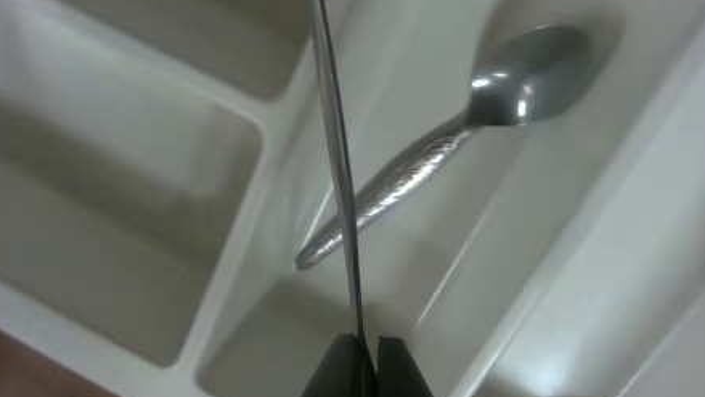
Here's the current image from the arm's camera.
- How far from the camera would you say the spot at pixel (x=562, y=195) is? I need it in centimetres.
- About 16.1 centimeters
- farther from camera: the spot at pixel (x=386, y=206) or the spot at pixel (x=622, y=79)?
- The spot at pixel (x=386, y=206)
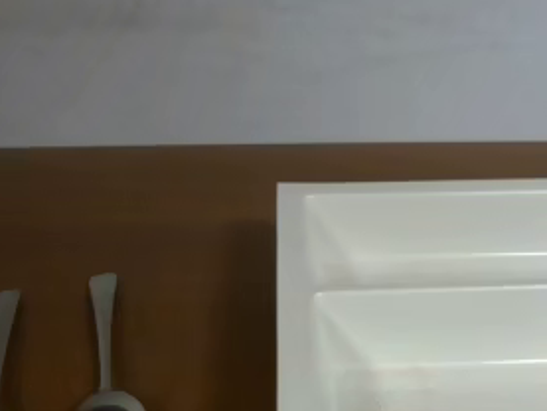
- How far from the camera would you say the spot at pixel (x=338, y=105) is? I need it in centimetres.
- About 61.5 centimeters
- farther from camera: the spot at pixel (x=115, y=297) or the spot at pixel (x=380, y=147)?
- The spot at pixel (x=380, y=147)
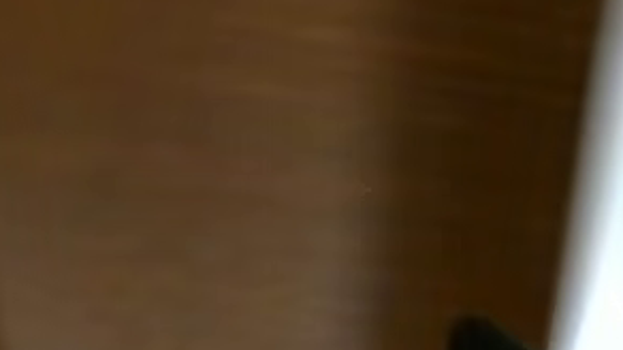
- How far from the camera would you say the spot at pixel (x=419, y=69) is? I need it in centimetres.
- About 21.0 centimeters
